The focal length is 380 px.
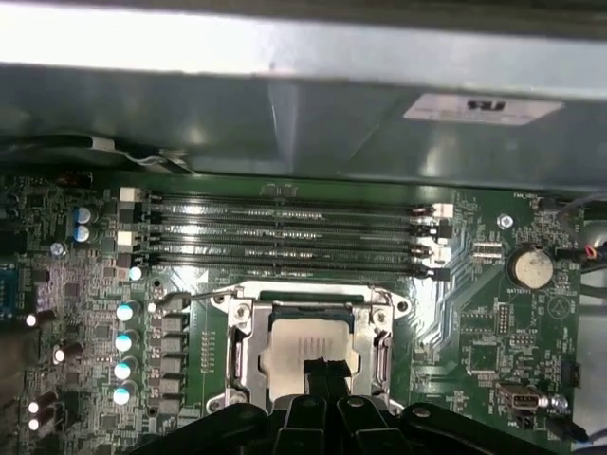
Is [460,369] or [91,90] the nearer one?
[91,90]

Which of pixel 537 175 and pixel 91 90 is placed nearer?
pixel 91 90

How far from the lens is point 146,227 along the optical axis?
0.183m

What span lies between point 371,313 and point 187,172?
11.8 cm

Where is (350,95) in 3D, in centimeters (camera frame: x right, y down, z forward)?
(1.0, -3.0, 8.1)

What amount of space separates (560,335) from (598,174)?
0.304 feet

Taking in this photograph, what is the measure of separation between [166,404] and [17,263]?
10.5 cm

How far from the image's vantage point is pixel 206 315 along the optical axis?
0.194 m

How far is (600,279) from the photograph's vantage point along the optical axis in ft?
0.713

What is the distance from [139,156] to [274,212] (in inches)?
2.68

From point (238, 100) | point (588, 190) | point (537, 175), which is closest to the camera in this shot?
point (238, 100)

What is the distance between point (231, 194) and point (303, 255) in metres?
0.048

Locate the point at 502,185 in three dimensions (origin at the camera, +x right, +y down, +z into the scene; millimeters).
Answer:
(102, -24, 192)

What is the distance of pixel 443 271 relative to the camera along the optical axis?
180mm

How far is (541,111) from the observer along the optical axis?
0.272 feet

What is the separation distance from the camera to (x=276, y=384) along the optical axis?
18.8 cm

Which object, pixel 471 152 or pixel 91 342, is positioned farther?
pixel 91 342

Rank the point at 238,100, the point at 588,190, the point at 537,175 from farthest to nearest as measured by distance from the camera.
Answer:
the point at 588,190
the point at 537,175
the point at 238,100

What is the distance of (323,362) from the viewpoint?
0.161m

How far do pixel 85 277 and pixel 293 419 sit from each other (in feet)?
0.474

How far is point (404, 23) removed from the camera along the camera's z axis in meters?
0.044

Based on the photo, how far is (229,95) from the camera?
9.1cm

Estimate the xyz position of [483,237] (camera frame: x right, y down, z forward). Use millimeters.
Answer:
(95, 3, 198)
